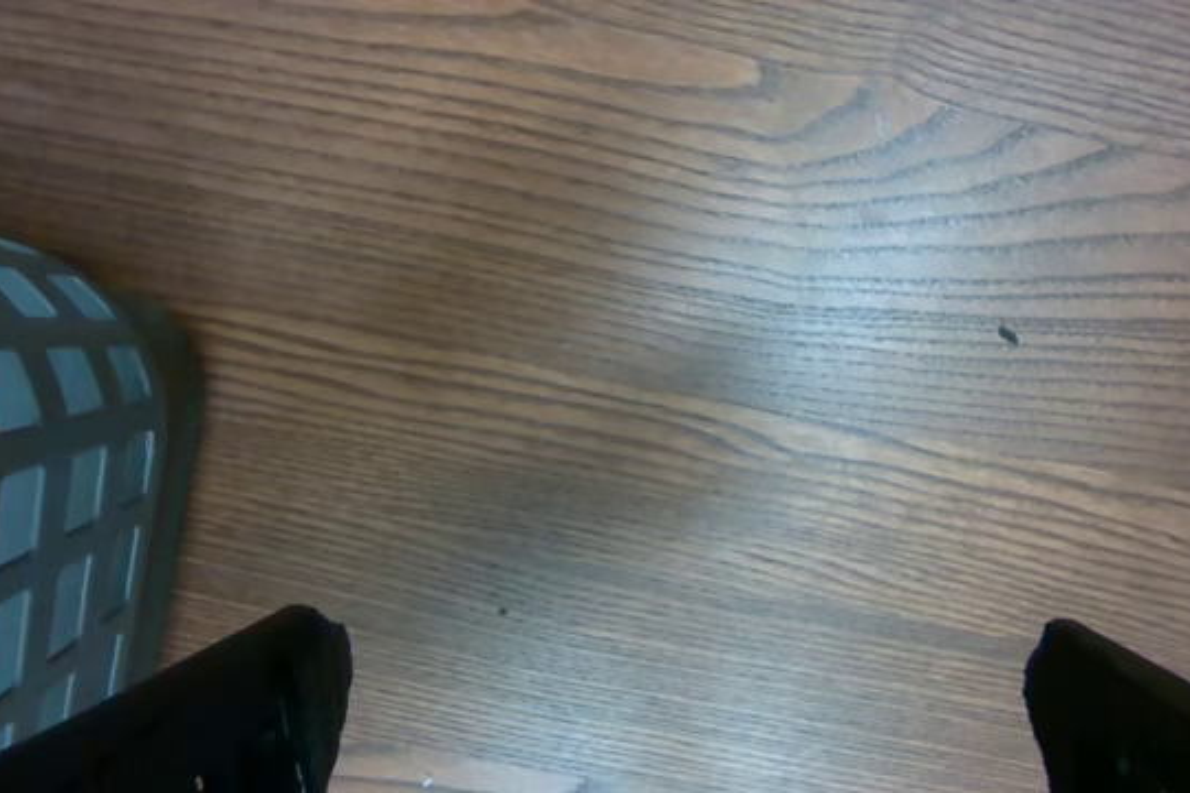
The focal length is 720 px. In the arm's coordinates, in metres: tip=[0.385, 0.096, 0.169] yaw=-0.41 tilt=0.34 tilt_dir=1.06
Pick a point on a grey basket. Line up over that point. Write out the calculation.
Grey basket: at (76, 421)
Where the gripper would land: (665, 432)
Gap right in the picture ~ -0.152 m
Gap up in the picture ~ 0.016 m
Picture right, in the arm's axes = (cos(yaw), sin(yaw)) = (cos(-0.41), sin(-0.41)) = (0.917, -0.399)
Picture up, in the arm's axes = (-sin(yaw), cos(yaw)) = (0.399, 0.917)
Move = gap right * picture right + gap up * picture up = -0.152 * (0.917, -0.399) + 0.016 * (0.399, 0.917) = (-0.133, 0.075) m
New position = tip + move = (0.385, 0.096) + (-0.133, 0.075) = (0.252, 0.171) m
Distance to move = sqrt((-0.133)**2 + 0.075**2) = 0.153 m
Lined up before the move (within 0.02 m)? 0.153 >= 0.02, so no
